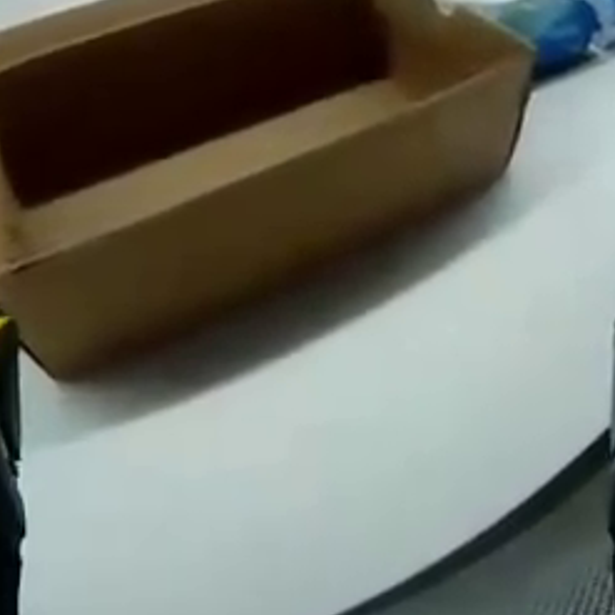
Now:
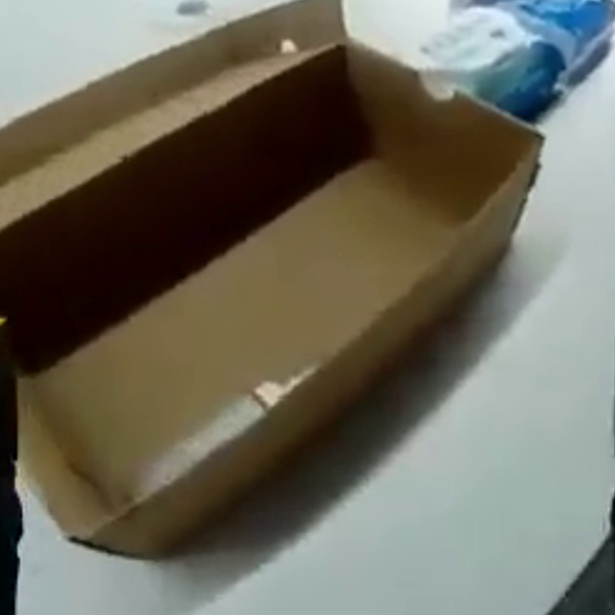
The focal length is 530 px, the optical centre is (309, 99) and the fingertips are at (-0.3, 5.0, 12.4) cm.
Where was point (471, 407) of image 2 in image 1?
[433, 302]
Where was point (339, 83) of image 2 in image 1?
[364, 2]
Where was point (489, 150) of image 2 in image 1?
[476, 57]
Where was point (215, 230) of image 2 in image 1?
[225, 111]
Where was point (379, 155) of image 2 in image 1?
[391, 76]
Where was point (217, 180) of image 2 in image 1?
[233, 62]
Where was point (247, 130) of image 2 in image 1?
[270, 26]
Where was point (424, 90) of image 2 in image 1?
[434, 6]
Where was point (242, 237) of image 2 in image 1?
[248, 125]
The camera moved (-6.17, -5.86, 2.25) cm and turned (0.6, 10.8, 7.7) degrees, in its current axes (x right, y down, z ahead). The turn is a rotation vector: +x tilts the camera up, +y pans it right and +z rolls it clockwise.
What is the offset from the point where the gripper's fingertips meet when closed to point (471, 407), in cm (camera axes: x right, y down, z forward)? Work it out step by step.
Same point in image 1: (433, 302)
Lens distortion: too large to triangulate
Depth by eye ≈ 23.3 cm
Right of the camera ≈ 8.5 cm
Down from the camera ≈ 16.0 cm
From the fingertips = (right, down, depth) − fingertips = (8.5, 16.0, 23.3) − (-0.3, 5.0, 12.4) = (8.8, 11.0, 10.9) cm
Between the fingers? no
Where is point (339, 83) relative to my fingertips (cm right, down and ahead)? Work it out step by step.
Same point in image 1: (364, 2)
Lens distortion: small
With the camera's turn undone = (364, 2) rotated by (-0.6, -10.8, -7.7) degrees = (251, 8)
Shift in x = 251 − 339 = -88 px
Pixels from centre = 251 − 309 = -58 px
Depth = (focal length × move right − pixels from centre × move ahead) ÷ shift = (530 × (-6.17) − (-58) × 2.25) ÷ (-88) = (-3270.1 − (-130.5)) ÷ (-88) = -3139.6 ÷ (-88) = 35.7 cm
Right of the camera = (x − centre x) × depth ÷ focal length = (339 − 309) × 35.7 ÷ 530 = 2.0 cm
Down from the camera = (y − centre y) × depth ÷ focal length = (83 − 99) × 35.7 ÷ 530 = -1.1 cm
From the fingertips = (right, down, depth) − fingertips = (2.0, -1.1, 35.7) − (-0.3, 5.0, 12.4) = (2.3, -6.1, 23.3) cm
Between the fingers? no
